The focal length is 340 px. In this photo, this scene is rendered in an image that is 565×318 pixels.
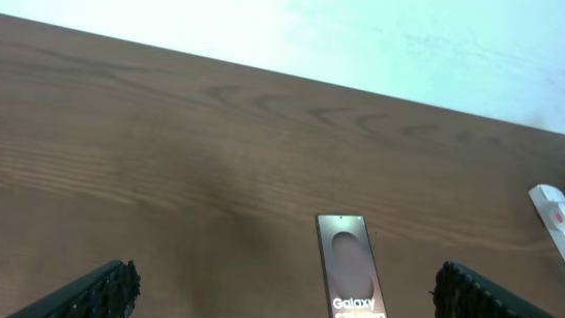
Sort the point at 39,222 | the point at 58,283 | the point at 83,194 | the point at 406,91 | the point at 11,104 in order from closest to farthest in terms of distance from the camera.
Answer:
the point at 58,283 → the point at 39,222 → the point at 83,194 → the point at 11,104 → the point at 406,91

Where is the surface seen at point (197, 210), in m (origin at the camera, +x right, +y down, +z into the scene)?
(-0.120, 0.073, 0.473)

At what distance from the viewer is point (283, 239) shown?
478 millimetres

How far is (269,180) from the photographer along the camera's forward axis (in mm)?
535

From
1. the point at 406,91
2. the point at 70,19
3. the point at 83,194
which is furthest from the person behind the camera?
the point at 406,91

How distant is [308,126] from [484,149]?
0.41 m

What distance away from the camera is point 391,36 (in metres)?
0.64

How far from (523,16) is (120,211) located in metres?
0.75

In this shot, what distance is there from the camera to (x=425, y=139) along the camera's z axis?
694mm

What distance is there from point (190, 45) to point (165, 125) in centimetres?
20.4

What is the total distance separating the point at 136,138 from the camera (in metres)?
0.52

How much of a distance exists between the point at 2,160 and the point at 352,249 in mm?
497

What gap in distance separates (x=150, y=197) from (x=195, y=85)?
24.8 cm

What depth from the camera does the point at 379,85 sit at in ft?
2.40

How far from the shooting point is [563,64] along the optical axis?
686 mm

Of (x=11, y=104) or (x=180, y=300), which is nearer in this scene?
(x=180, y=300)

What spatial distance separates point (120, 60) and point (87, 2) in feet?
0.37

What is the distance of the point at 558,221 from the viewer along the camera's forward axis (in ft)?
1.93

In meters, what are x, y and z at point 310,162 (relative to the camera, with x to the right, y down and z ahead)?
(0.049, 0.006, 0.579)

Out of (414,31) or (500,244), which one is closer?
(500,244)

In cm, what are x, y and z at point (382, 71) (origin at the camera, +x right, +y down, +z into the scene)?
(21.0, -18.2, 70.4)

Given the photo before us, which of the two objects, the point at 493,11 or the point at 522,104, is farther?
the point at 522,104

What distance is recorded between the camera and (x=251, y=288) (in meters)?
0.43
